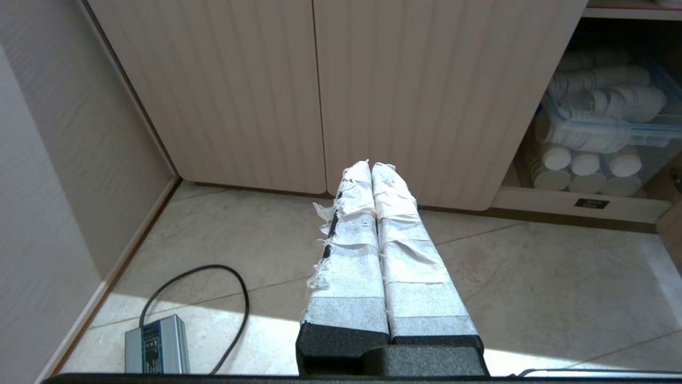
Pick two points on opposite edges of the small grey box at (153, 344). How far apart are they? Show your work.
Physical size ≈ 12.1 cm
Opposite edges: (125, 344), (186, 344)
Size in pixels = 186 − 125 = 61 px
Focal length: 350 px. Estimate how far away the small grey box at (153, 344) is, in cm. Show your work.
Depth = focal length × physical size ÷ size in pixels = 350 × 12.1 ÷ 61 = 69.4 cm
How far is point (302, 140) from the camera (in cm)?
82.6
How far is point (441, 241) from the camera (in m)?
0.91
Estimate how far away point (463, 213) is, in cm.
97.4
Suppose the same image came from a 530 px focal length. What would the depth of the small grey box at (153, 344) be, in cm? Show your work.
Depth = focal length × physical size ÷ size in pixels = 530 × 12.1 ÷ 61 = 105.1 cm
